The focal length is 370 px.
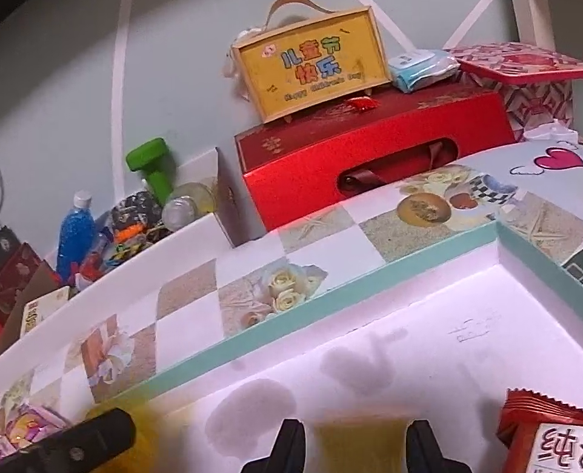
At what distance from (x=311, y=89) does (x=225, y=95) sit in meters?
0.156

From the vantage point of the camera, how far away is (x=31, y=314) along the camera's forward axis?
466mm

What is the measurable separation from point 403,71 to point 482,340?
437 millimetres

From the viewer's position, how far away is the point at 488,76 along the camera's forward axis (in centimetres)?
41.7

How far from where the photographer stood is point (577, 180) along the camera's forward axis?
9.55 inches

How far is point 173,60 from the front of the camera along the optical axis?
1.802 feet

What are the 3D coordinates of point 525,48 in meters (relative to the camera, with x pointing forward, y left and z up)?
(0.483, -0.359, 0.348)

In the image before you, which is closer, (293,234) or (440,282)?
(440,282)

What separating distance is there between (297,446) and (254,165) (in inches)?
13.98

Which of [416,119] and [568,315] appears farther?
[416,119]

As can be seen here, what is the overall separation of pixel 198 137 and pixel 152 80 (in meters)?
0.134

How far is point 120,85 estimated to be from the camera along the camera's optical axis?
54.8 cm

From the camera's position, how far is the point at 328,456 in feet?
0.472

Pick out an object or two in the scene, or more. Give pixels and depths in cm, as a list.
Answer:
- red biscuit packet (568, 463): 7.8 cm
- yellow jelly cup (362, 466): 13.3 cm
- tray floor (465, 366): 15.6 cm

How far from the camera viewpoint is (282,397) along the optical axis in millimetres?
187

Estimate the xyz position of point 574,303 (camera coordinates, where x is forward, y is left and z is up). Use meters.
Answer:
(0.136, -0.132, -0.024)

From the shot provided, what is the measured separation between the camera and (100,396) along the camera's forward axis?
25.6cm

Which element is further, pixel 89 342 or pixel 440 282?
pixel 89 342
